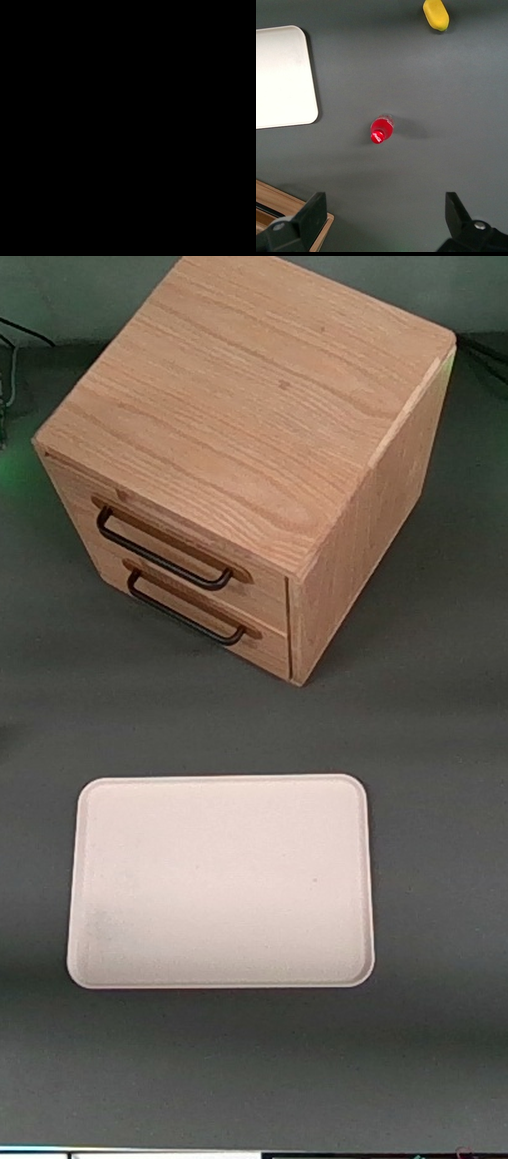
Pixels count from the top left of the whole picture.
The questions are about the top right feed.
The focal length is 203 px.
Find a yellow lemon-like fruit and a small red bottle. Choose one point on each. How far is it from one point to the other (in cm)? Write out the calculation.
Yellow lemon-like fruit: at (436, 14), depth ≈ 50.6 cm
Small red bottle: at (381, 129), depth ≈ 43.2 cm
Difference across the image ≈ 31.7 cm
Depth difference = 50.6 − 43.2 = 7.4 cm
Straight-line distance = √(difference across the image² + depth difference²) = √(31.7² + 7.4²) = 32.6 cm
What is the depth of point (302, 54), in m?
0.567
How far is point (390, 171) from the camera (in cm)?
62.3
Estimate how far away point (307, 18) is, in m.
0.551
